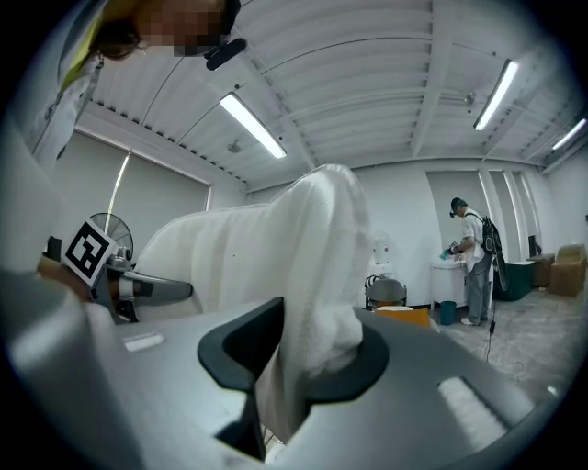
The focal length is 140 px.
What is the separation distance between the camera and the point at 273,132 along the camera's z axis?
6.147 ft

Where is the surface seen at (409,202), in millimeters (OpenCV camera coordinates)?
(1973, -533, 2025)

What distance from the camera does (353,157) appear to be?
2399mm

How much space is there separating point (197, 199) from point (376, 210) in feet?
11.566

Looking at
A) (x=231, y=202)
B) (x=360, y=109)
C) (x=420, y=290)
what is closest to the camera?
(x=360, y=109)

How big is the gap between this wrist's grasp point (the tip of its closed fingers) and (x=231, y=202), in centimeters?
348.8

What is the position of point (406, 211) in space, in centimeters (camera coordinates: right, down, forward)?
(189.9, -36.7, 203.3)

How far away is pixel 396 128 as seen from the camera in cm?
157.7

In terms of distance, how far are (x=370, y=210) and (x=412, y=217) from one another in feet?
2.429

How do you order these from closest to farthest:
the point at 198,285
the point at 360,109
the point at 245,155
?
the point at 198,285, the point at 360,109, the point at 245,155

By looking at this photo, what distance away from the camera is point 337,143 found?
210.2 centimetres

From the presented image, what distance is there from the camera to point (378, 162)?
2188mm

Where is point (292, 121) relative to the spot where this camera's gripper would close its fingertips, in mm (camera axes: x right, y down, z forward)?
(-51, -1614, 1542)

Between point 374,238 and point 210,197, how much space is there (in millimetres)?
3270

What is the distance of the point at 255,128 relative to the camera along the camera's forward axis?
54.68 inches

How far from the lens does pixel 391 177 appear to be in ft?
7.202

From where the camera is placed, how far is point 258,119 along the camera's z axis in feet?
4.259

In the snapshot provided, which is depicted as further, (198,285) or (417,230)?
(417,230)

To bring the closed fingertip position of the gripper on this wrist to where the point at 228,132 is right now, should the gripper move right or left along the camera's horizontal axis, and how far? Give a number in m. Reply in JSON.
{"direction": "left", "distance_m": 1.072}

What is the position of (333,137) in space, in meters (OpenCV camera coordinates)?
(0.590, -1.557, 1.970)

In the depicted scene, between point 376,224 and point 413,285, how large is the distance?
4.076ft

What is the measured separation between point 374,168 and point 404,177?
0.598 m

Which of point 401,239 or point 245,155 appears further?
point 245,155

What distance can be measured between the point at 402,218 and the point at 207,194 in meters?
3.916

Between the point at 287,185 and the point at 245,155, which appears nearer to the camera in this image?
the point at 245,155

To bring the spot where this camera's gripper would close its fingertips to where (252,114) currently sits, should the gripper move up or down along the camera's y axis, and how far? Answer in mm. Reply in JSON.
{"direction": "up", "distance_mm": 1339}

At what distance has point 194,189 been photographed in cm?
245.1
